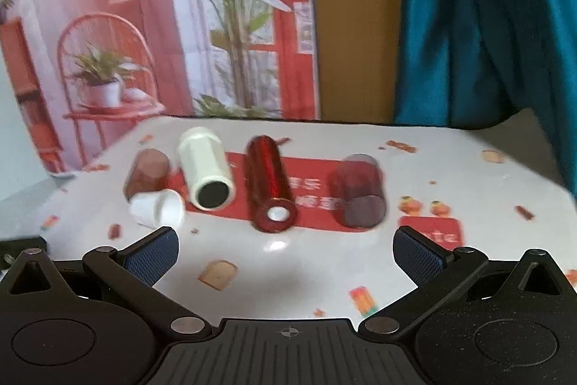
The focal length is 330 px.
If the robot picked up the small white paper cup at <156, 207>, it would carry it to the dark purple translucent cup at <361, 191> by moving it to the right in the frame.
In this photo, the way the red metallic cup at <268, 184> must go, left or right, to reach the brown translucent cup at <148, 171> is left.
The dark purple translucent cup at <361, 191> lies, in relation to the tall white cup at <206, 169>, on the right side of it in the image.
